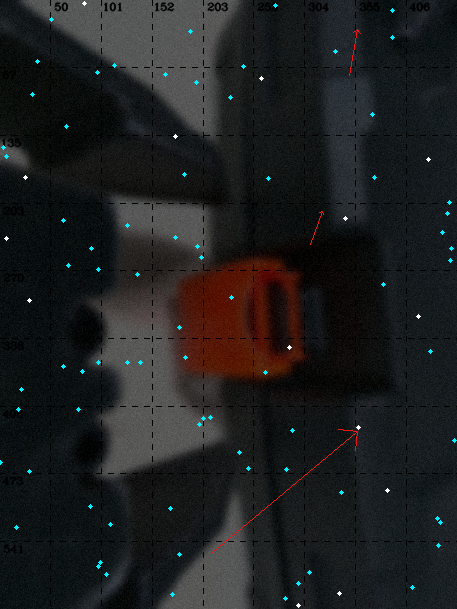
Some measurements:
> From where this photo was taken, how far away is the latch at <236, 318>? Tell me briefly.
8.6 centimeters from the camera.
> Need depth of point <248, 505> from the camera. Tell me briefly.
11.7 centimeters or so.
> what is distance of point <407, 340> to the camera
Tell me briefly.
8.2 centimeters.
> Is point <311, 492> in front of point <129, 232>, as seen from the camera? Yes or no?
yes
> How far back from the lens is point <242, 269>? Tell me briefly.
Depth: 8.7 centimeters.
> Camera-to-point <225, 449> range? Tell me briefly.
Close to 10.3 centimeters.
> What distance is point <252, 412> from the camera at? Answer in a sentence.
It's 10.4 centimeters away.
